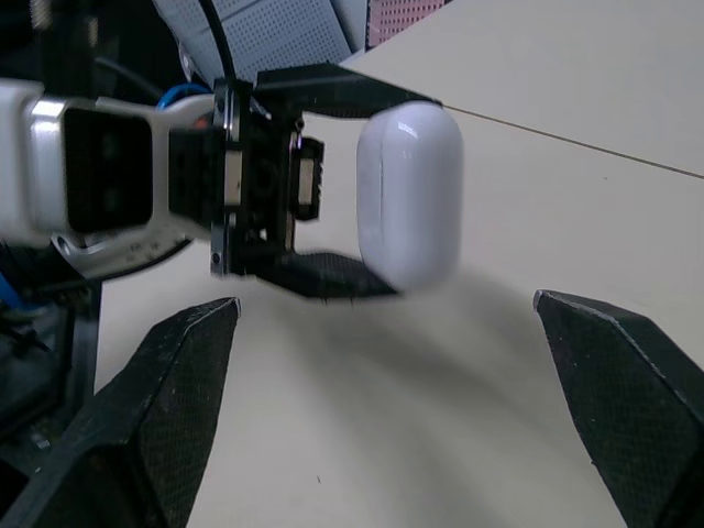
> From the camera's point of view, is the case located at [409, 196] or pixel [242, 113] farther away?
Pixel [242, 113] sits farther back.
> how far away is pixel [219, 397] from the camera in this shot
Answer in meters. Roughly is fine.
It's roughly 0.09 meters from the lens.
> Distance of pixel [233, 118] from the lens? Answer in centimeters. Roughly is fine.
Somewhere near 14 centimeters.
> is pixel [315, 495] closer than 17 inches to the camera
yes
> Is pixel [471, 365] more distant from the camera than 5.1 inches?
yes
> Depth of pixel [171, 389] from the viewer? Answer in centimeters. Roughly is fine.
It's roughly 6 centimeters from the lens.
